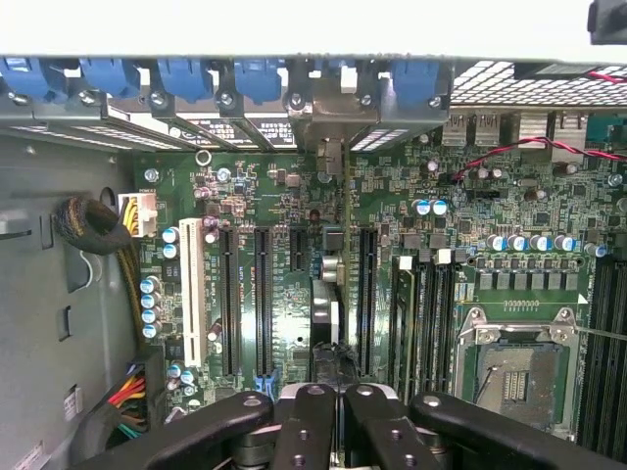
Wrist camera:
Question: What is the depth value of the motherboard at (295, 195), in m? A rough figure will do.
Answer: ~0.22 m

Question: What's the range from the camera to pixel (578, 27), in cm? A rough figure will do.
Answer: ~7 cm

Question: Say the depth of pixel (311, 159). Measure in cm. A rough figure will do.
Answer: ~22 cm

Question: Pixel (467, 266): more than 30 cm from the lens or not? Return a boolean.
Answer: False

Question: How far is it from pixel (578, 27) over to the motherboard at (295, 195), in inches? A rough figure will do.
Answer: ~6 in

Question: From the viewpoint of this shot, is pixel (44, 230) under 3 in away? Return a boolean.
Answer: False

